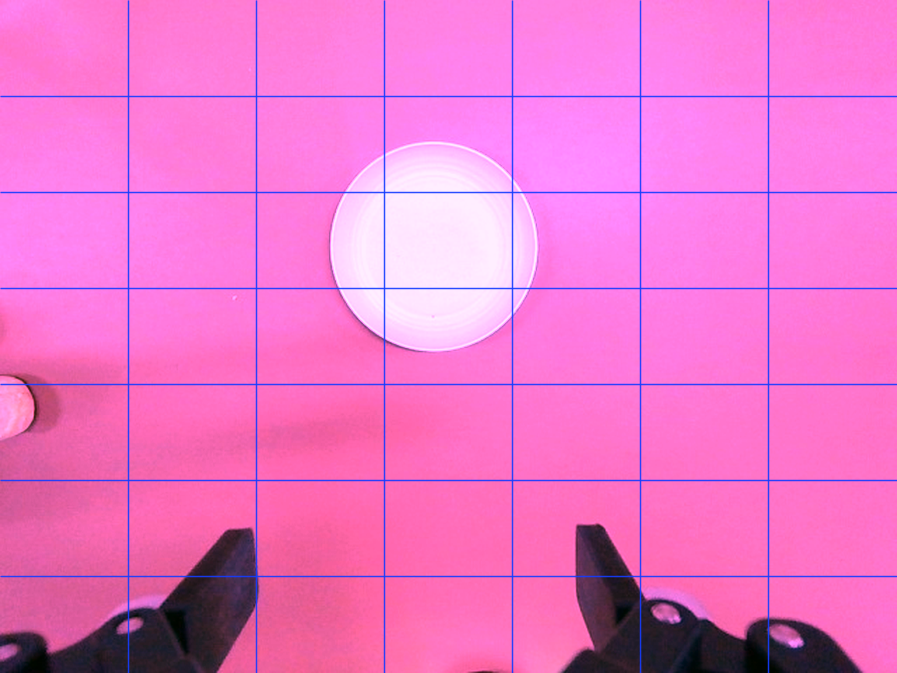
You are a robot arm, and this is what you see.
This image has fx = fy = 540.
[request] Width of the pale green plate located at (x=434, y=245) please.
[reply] 22.6 cm
